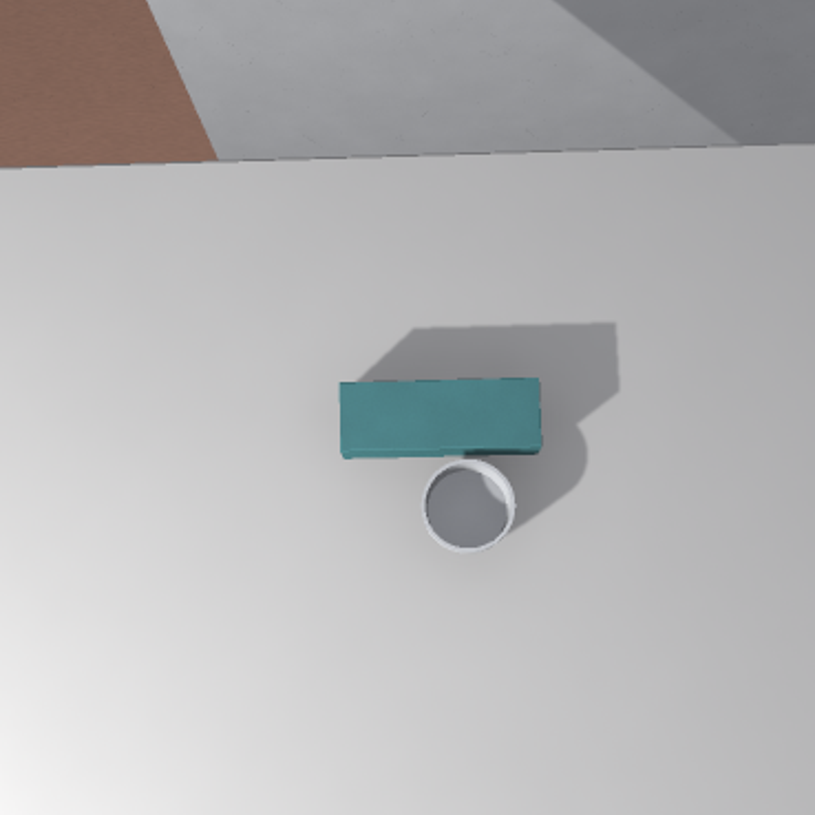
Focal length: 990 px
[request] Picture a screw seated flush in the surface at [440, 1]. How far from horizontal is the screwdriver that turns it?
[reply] 0°.
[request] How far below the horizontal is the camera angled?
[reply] 76°.
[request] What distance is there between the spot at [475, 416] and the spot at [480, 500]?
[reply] 3.4 centimeters.
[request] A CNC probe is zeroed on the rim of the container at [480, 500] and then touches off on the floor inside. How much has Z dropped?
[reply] 1.2 centimeters.
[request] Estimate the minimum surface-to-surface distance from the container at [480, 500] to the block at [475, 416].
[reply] 0.4 centimeters.
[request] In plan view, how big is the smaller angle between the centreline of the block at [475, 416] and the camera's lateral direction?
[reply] 1°.
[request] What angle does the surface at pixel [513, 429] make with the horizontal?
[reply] 0°.
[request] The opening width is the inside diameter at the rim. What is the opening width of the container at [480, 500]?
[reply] 3.3 centimeters.
